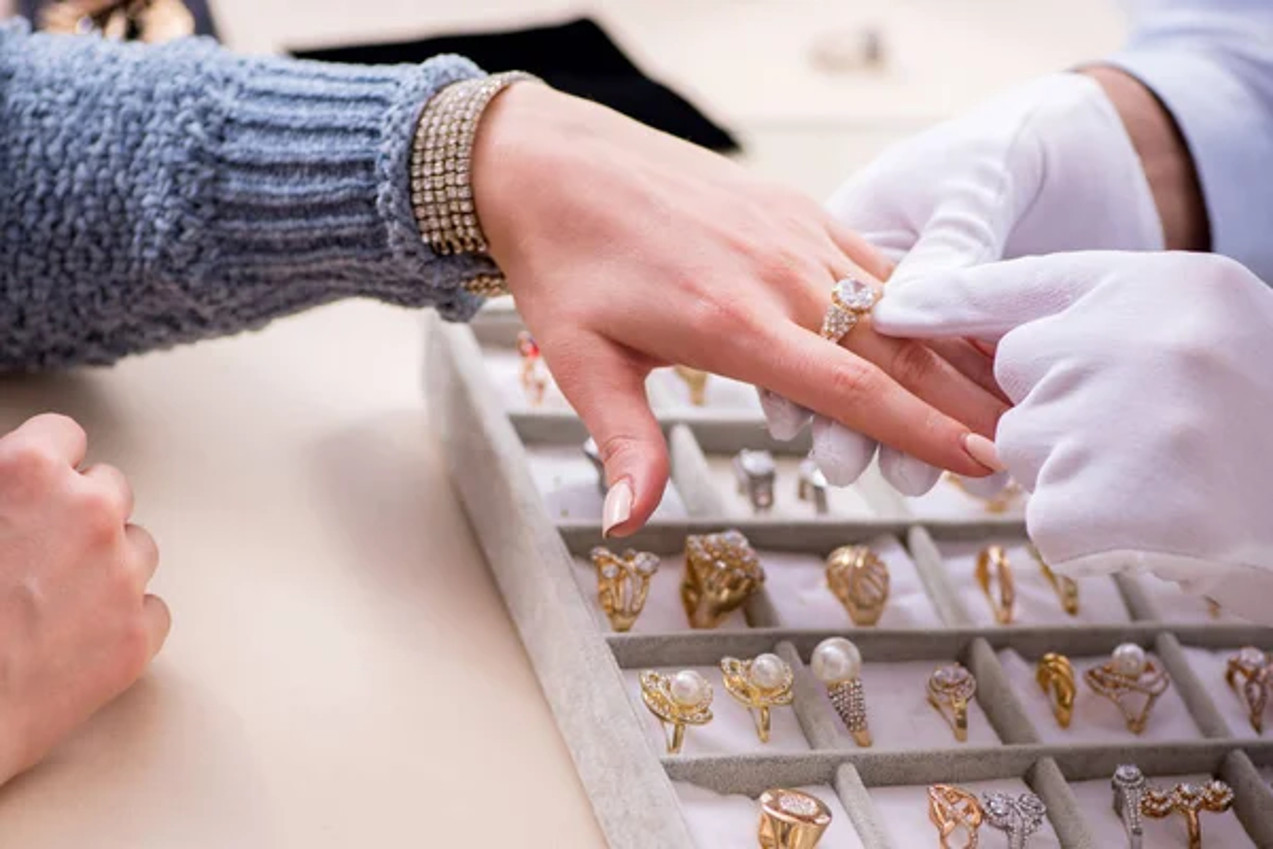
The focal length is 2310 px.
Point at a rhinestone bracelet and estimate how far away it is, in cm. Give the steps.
Location: (455, 172)
Endpoints: (457, 83), (463, 285)
Size in the image = sqrt((463 - 457)**2 + (285 - 83)**2) = 202 px
Physical size ~ 5.8 cm
Distance = focal length * physical size / size in the image = 2310 * 5.8 / 202 = 66.3 cm
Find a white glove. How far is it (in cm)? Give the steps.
Location: (985, 219)
Endpoints: (790, 436), (1100, 88)
Size in the image = sqrt((1100 - 790)**2 + (436 - 88)**2) = 466 px
Physical size ~ 14.1 cm
Distance = focal length * physical size / size in the image = 2310 * 14.1 / 466 = 69.9 cm
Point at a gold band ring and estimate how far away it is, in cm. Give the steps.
Location: (718, 576)
Endpoints: (696, 627), (737, 531)
Size in the image = sqrt((737 - 696)**2 + (627 - 531)**2) = 104 px
Physical size ~ 2.9 cm
Distance = focal length * physical size / size in the image = 2310 * 2.9 / 104 = 64.4 cm
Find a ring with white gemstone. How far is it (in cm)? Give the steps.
Location: (1129, 682)
Endpoints: (1112, 654), (1148, 720)
Size in the image = sqrt((1148 - 1112)**2 + (720 - 654)**2) = 75 px
Physical size ~ 2.1 cm
Distance = focal length * physical size / size in the image = 2310 * 2.1 / 75 = 64.7 cm
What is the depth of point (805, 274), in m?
0.648
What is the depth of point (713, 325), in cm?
63.0
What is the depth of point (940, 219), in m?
0.669
